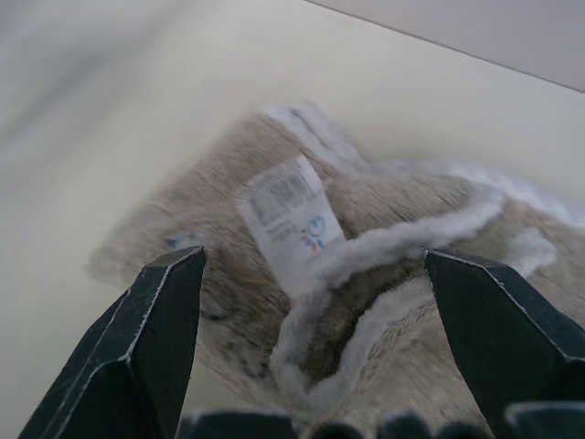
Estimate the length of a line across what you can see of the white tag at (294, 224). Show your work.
True span ~ 2.6 cm
Edge pixels: (257, 244), (330, 206)
Span in pixels = sqrt((330 - 257)**2 + (244 - 206)**2) = 82 px
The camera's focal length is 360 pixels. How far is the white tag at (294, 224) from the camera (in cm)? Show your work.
Depth = focal length * true span / span in pixels = 360 * 2.6 / 82 = 11.4 cm
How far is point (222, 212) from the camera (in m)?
0.124
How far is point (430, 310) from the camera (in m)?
0.097
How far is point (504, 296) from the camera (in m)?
0.068
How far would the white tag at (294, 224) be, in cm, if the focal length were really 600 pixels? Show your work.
Depth = focal length * true span / span in pixels = 600 * 2.6 / 82 = 19.0 cm
